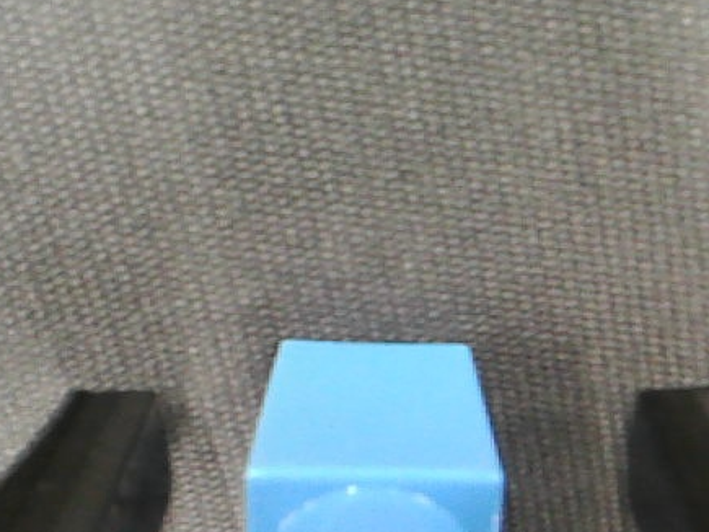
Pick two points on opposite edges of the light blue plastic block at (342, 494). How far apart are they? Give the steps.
True size ~ 3.1 cm
Edges: (246, 494), (502, 494)
Size in pixels = 502 - 246 = 256 px
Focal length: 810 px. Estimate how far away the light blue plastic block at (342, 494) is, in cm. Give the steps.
Distance = focal length * true size / size in pixels = 810 * 3.1 / 256 = 9.8 cm
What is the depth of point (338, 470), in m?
0.098
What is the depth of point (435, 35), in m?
0.115
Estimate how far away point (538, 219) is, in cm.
12.5
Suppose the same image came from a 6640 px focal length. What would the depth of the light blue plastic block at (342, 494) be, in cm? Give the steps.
Distance = focal length * true size / size in pixels = 6640 * 3.1 / 256 = 80.4 cm
